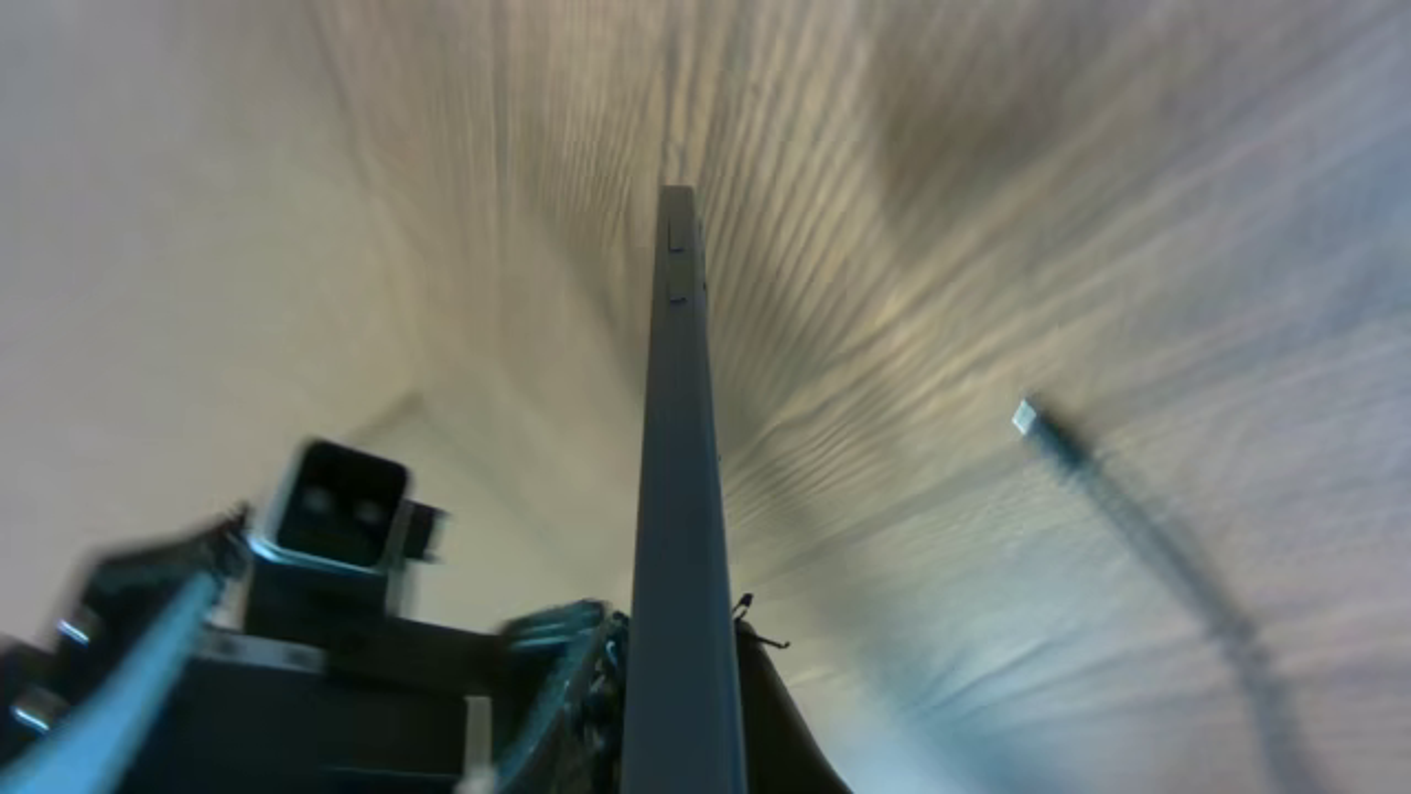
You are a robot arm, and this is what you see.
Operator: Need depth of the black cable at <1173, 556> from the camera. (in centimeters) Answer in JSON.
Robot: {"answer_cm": 25.0}
